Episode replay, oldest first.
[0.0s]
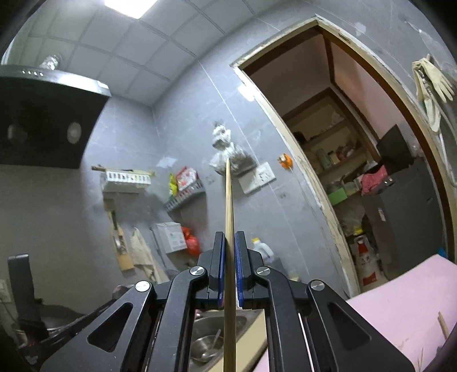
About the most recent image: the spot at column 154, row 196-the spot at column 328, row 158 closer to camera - The spot at column 154, row 196.
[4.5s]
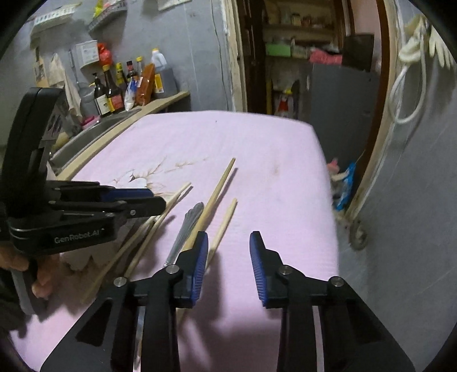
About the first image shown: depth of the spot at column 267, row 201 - 785 mm.
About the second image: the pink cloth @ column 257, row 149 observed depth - 260 mm.
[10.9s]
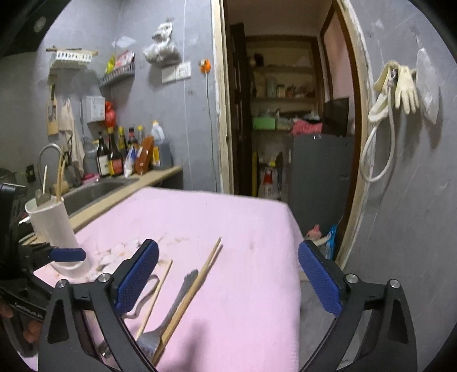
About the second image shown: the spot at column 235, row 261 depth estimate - 138 mm.
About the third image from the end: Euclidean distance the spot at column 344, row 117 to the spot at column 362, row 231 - 1267 mm.
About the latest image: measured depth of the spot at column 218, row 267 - 243 mm.
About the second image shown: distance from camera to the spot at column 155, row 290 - 62 mm.
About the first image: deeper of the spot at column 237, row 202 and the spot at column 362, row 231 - The spot at column 362, row 231.
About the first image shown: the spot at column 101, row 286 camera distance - 492 mm.
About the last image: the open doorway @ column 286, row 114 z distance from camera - 1753 mm.
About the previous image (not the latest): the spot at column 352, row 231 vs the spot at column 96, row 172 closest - The spot at column 96, row 172.
